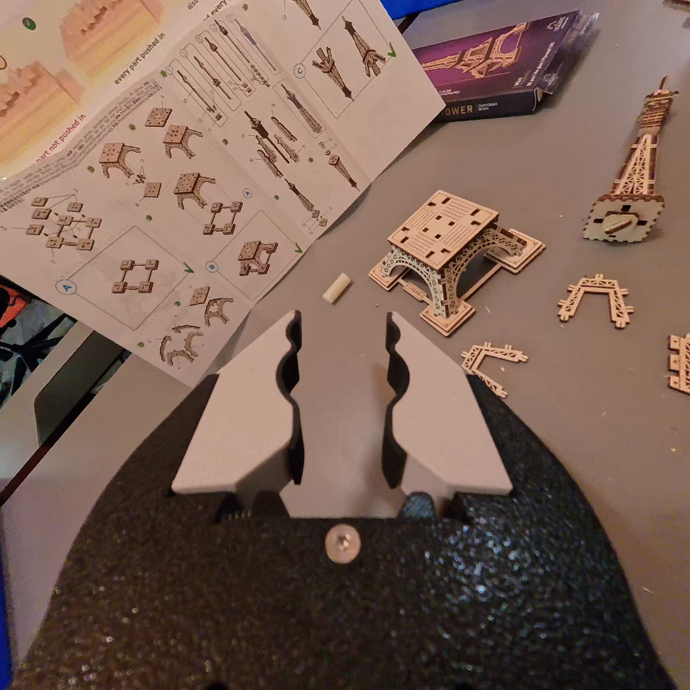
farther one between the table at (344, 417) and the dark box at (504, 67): the dark box
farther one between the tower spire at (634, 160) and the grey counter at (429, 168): the grey counter
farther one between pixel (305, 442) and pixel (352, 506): pixel (305, 442)
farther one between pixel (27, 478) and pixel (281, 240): pixel (27, 478)
